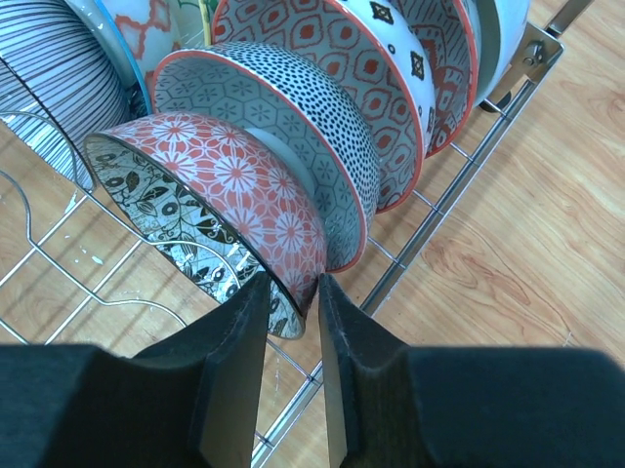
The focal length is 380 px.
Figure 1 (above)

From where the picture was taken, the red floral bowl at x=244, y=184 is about 0.12m away.
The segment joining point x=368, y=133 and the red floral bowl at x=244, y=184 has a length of 0.05m.
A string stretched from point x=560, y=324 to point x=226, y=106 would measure 0.25m.
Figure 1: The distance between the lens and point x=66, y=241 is 0.25m.
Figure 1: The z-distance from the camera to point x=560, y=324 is 0.25m.
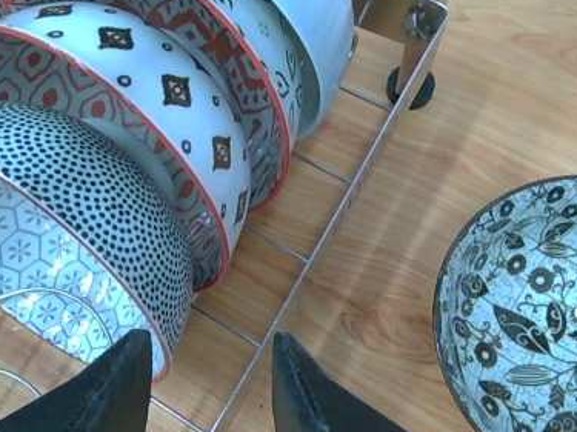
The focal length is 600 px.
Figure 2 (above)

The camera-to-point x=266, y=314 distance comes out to 0.28m.
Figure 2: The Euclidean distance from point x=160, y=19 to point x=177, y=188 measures 0.09m.
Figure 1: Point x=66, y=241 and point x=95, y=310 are 0.05m apart.
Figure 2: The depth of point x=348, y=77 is 0.33m.
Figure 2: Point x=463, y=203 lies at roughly 0.30m from the camera.
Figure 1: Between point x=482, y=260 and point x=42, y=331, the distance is 0.29m.
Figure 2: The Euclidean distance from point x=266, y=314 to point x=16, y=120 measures 0.15m.
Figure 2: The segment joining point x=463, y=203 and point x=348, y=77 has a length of 0.09m.
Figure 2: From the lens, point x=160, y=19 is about 0.24m away.
